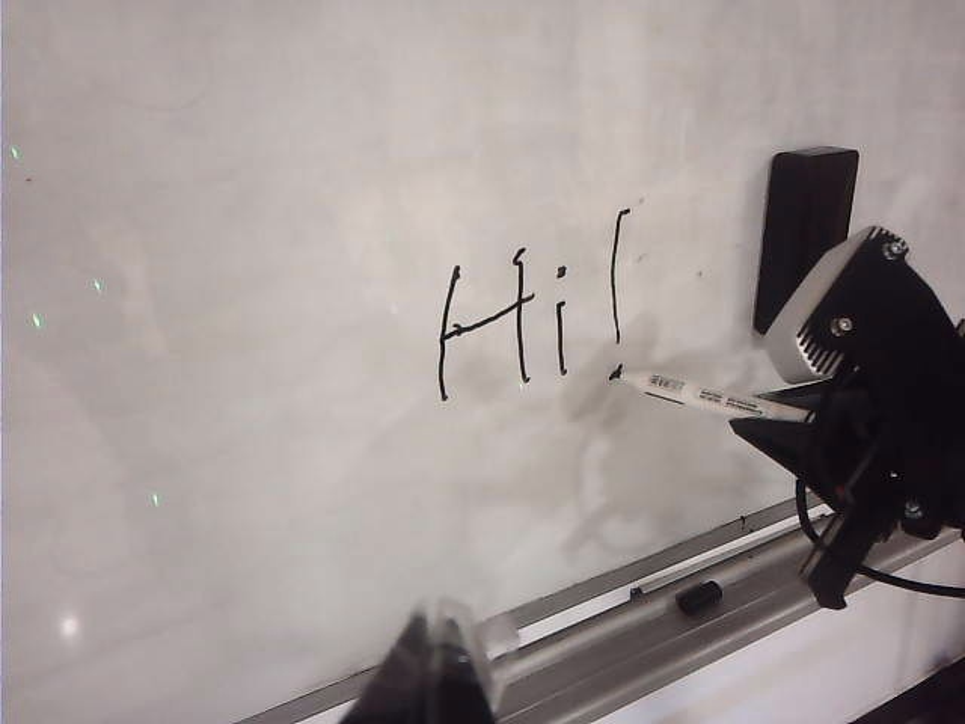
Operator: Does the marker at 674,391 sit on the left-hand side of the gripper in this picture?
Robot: No
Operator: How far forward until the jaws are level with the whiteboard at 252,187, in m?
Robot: About 0.240 m
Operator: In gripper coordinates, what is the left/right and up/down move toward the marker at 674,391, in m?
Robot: Right by 0.112 m; down by 0.129 m
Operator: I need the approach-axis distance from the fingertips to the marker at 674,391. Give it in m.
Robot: About 0.279 m
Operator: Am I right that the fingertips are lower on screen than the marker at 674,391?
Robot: Yes
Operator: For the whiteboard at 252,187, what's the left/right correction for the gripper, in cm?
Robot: Left by 10.1 cm
